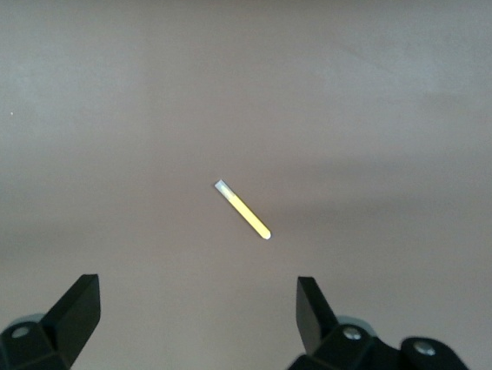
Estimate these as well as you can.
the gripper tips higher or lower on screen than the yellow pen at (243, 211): lower
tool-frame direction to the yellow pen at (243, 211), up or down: down
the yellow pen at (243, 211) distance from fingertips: 415 millimetres
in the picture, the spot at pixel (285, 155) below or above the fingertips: above
